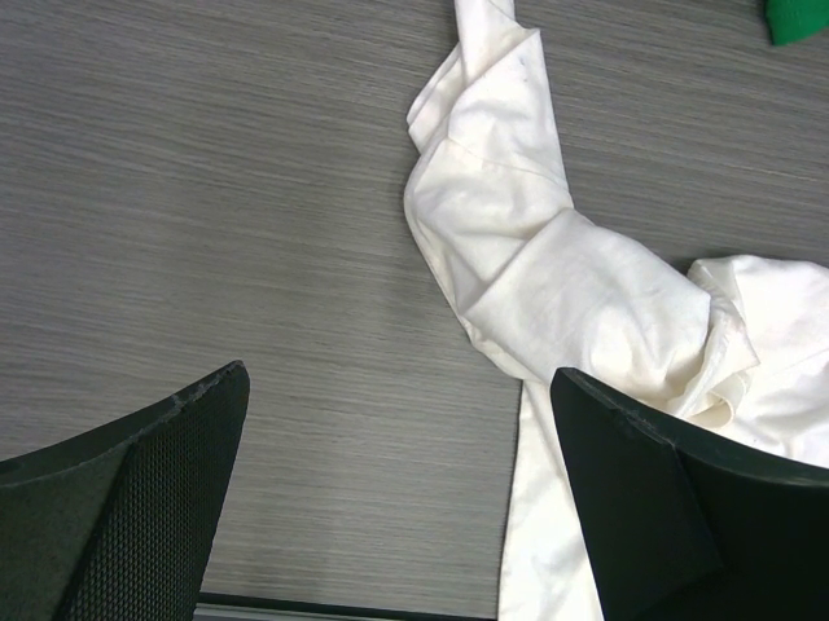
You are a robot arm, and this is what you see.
Query: How much approach distance remains between the fingertips and the cloth at (720, 348)? Answer in cm.
Result: 8.0
Query: For the cloth at (720, 348), what's the left/right correction for the gripper? Answer in cm.
Result: right 17.2
